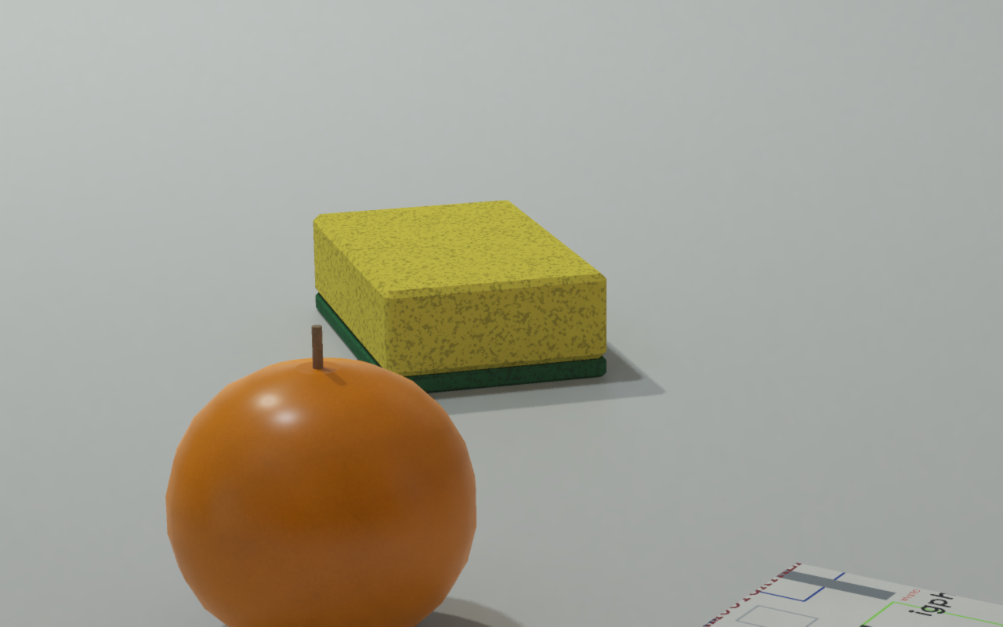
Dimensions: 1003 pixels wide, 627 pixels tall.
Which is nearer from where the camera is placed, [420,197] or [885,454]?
[885,454]

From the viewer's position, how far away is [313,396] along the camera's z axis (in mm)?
610

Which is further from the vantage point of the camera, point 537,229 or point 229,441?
point 537,229

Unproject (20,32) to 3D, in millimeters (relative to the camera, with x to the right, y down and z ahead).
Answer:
(-273, -159, 1505)

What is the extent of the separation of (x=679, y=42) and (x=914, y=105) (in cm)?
20.9

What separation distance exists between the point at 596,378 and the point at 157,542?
0.189m

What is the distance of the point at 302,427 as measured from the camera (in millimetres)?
603

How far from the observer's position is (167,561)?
69.3cm

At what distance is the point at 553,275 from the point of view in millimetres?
838

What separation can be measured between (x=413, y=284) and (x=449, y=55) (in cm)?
60.3

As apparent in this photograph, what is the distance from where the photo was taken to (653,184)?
1113 millimetres

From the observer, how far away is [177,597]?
26.33 inches

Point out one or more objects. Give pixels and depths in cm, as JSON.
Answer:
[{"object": "sponge", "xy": [460, 295], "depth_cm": 82.7}]

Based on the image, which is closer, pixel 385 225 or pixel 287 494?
pixel 287 494

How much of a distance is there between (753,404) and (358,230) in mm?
159

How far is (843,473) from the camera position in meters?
0.755

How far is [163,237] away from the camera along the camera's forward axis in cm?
103.4

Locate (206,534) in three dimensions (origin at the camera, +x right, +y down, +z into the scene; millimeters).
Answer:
(-67, 50, 606)
